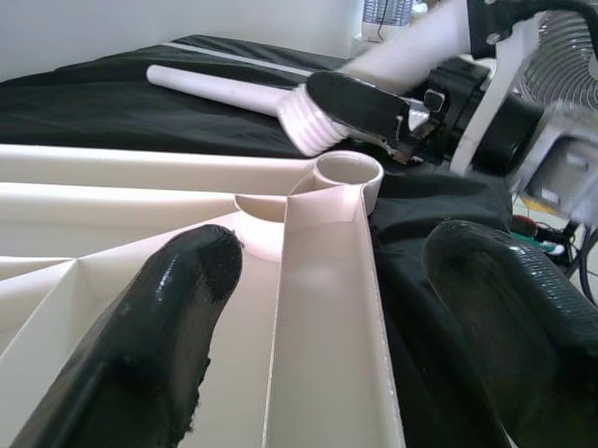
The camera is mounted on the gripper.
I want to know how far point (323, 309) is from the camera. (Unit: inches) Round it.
8in or so.
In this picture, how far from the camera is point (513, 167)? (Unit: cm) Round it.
Estimated at 19cm.
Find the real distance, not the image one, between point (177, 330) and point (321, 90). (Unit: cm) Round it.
19cm or so.
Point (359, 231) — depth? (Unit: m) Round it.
Close to 0.26m.
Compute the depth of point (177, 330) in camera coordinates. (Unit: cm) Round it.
Its depth is about 6cm.
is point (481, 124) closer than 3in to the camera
nope
